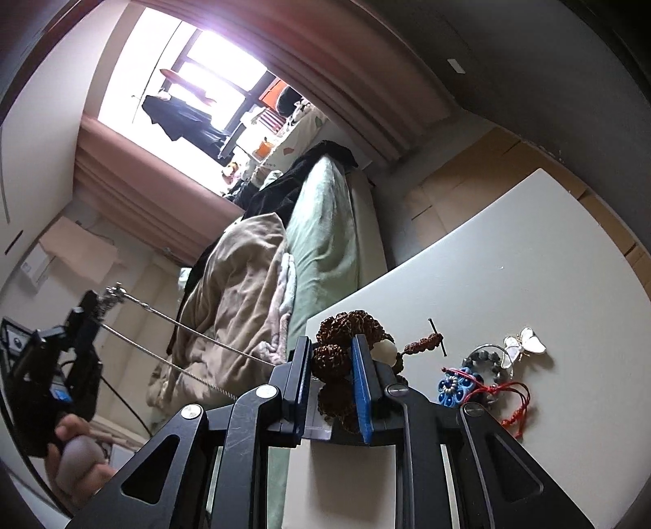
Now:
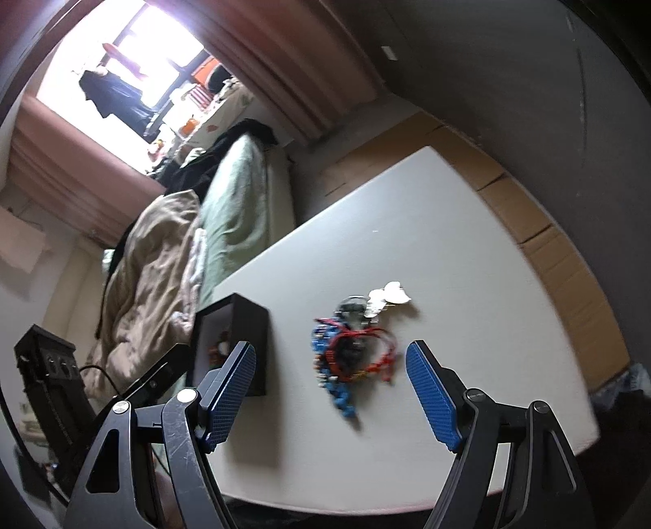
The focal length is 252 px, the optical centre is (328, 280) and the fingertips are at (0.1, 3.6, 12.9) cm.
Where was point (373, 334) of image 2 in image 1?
[510, 389]
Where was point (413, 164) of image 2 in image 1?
[527, 191]
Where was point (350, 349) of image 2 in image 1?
[479, 402]
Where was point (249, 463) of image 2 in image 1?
[340, 514]
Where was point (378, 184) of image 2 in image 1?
[492, 214]
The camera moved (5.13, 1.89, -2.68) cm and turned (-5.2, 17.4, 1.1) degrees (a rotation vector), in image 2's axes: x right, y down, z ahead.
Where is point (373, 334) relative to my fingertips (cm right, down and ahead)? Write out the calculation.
Same point in image 1: (510, 389)
Lens distortion: too large to triangulate
Depth by eye ≈ 20.6 cm
Right of the camera ≈ 3.7 cm
Down from the camera ≈ 4.6 cm
From the fingertips = (right, down, depth) - fingertips = (3.7, 4.6, 20.6) - (0.1, 3.6, 12.9) = (3.6, 1.0, 7.7) cm
If I closed now, would that point be between the fingertips? no
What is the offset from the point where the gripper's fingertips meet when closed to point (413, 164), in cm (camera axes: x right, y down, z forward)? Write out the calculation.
Same point in image 1: (527, 191)
Lens distortion: too large to triangulate
Depth by eye ≈ 28.1 cm
Right of the camera ≈ 10.7 cm
Down from the camera ≈ -14.7 cm
From the fingertips = (right, down, depth) - fingertips = (10.7, -14.7, 28.1) - (0.1, 3.6, 12.9) = (10.6, -18.3, 15.2) cm
If I closed now, would that point be between the fingertips? no
